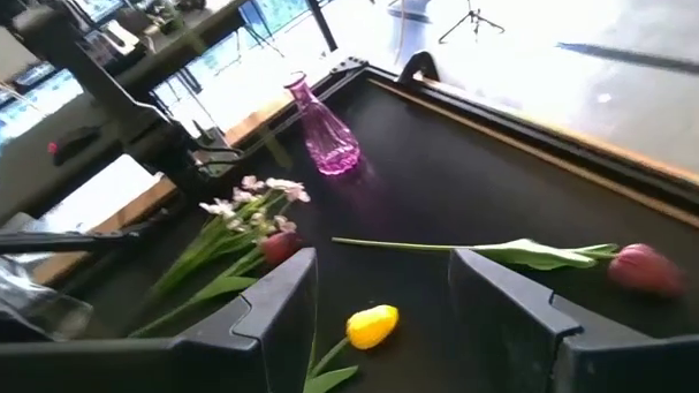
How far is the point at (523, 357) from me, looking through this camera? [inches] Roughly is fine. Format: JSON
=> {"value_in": 3}
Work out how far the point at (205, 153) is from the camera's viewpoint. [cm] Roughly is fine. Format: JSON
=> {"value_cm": 68}
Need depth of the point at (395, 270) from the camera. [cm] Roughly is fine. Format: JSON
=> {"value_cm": 40}
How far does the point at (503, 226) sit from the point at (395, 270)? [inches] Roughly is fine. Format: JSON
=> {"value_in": 5}
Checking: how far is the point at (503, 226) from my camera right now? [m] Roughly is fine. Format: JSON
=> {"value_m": 0.38}
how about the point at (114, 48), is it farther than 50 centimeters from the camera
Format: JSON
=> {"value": true}
